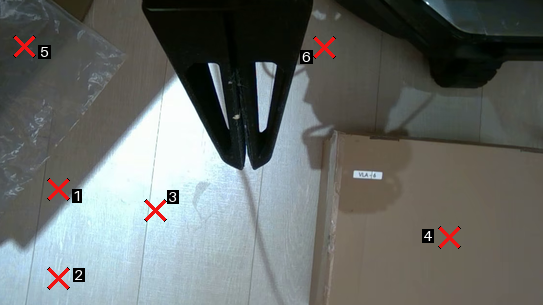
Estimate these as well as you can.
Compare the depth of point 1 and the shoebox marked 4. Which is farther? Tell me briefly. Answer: Probably point 1.
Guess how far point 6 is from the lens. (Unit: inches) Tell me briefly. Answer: Approximately 23.5 inches.
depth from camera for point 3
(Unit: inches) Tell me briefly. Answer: Approximately 22.7 inches.
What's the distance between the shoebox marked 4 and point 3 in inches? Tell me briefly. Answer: approx 19.3 inches
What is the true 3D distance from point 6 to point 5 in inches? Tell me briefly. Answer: 21.9 inches
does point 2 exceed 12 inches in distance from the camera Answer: yes
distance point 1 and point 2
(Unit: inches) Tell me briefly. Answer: Close to 6.3 inches.
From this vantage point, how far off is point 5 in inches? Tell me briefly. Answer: Depth: 22.5 inches.
